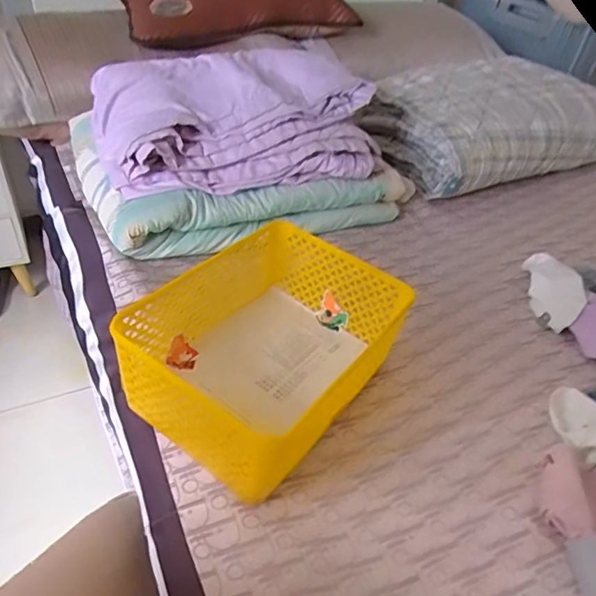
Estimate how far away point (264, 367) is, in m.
0.52
